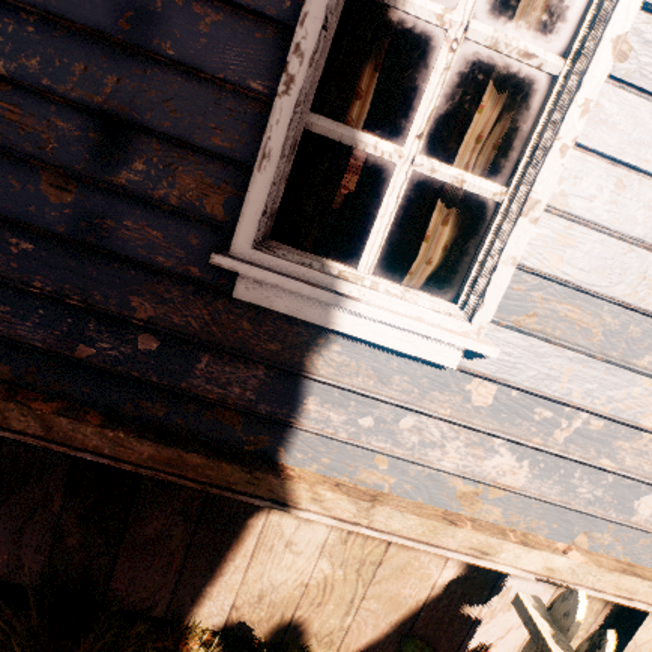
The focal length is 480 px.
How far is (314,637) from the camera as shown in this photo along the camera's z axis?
2.36m

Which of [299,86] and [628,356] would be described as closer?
[299,86]

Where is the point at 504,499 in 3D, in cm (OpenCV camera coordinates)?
(74, 72, 202)

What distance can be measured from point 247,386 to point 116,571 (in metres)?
1.16

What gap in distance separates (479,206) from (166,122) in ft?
3.76

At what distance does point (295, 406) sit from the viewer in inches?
72.4

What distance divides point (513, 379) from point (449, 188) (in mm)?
756

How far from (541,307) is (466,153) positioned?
62 cm

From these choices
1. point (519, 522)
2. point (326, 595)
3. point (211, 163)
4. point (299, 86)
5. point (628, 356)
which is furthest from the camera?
point (326, 595)

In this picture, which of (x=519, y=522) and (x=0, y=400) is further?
(x=519, y=522)

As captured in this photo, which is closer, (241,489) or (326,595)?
(241,489)

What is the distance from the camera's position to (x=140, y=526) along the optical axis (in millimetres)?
2117

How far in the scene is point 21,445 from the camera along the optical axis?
1.97m

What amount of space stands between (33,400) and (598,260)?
82.0 inches

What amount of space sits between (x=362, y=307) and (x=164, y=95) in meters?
0.92

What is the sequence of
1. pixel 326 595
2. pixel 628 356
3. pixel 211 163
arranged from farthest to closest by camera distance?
pixel 326 595
pixel 628 356
pixel 211 163

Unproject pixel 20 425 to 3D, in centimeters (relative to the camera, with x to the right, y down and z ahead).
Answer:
(-109, 35, 170)

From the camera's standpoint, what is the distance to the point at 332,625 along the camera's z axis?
234 cm

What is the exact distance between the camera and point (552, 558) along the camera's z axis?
199 centimetres

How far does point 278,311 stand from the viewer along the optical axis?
1.73 m

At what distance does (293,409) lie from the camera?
6.04 ft

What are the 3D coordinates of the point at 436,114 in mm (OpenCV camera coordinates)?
(2053, -3937, 8901)

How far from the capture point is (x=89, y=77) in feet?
4.79
